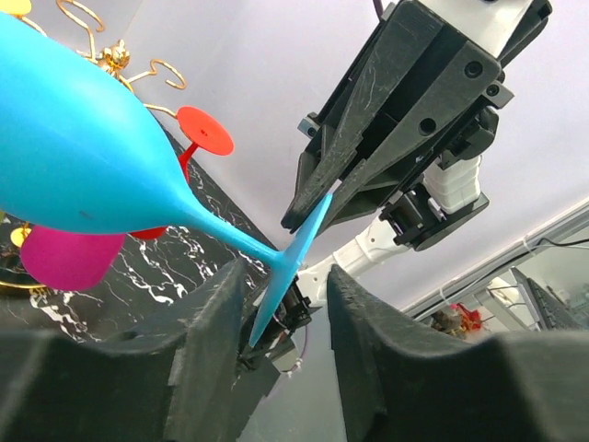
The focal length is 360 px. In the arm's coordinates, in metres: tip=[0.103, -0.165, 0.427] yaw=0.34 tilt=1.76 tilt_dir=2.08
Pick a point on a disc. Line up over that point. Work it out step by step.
Disc: pixel (199, 126)
Where the gripper would land: (283, 269)
Offset right in the picture ≈ -0.045 m
Offset up in the picture ≈ 0.291 m
Picture right, in the arm's axes = (cos(yaw), sin(yaw)) = (cos(0.34), sin(0.34)) = (0.943, 0.333)
Picture up, in the arm's axes = (-sin(yaw), cos(yaw)) = (-0.333, 0.943)
Move = offset right × picture right + offset up × picture up = -0.045 × (0.943, 0.333) + 0.291 × (-0.333, 0.943) = (-0.139, 0.259) m
New position = tip + move = (0.103, -0.165) + (-0.139, 0.259) = (-0.036, 0.094) m
Distance to move = √((-0.139)² + 0.259²) = 0.294 m
Lined up to begin with (within 0.02 m)? 0.294 ≥ 0.02, so no
